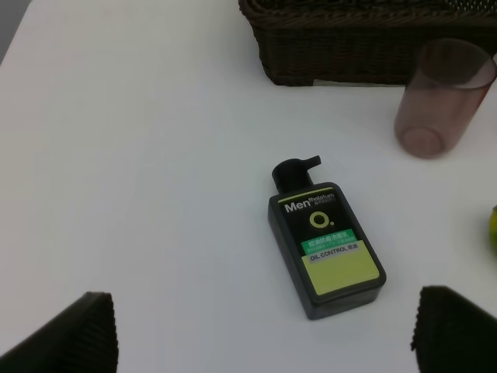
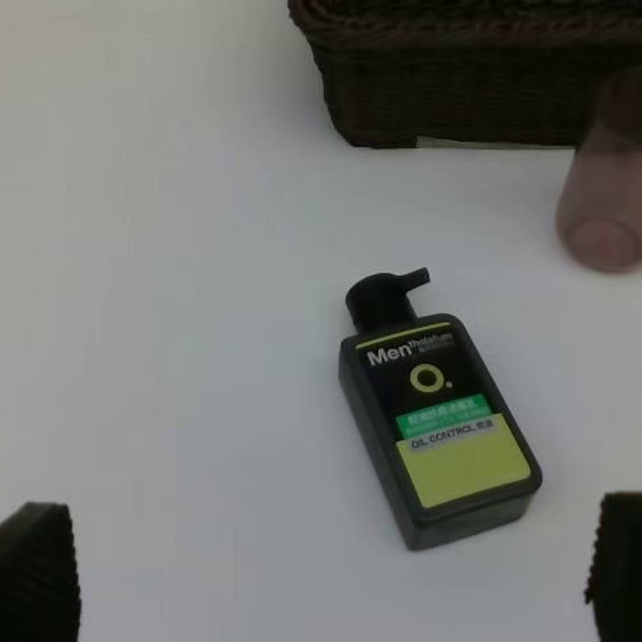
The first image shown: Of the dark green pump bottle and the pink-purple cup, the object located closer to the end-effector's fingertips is the dark green pump bottle.
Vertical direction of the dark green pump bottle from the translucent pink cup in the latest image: down
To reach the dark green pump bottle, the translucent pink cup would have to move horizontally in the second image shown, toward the left.
